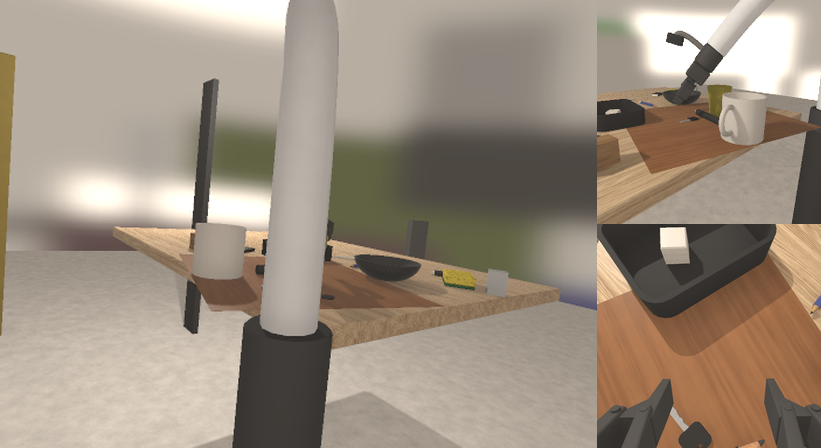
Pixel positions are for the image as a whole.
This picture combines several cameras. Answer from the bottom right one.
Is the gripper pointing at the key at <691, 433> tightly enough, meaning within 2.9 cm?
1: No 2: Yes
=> 1
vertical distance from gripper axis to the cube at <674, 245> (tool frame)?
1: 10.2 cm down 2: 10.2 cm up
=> 2
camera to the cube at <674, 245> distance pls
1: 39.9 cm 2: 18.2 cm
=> 2
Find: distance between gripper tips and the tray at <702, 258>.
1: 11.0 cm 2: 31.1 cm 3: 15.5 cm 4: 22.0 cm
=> 3
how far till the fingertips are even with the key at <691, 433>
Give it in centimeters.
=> 1.3 cm.
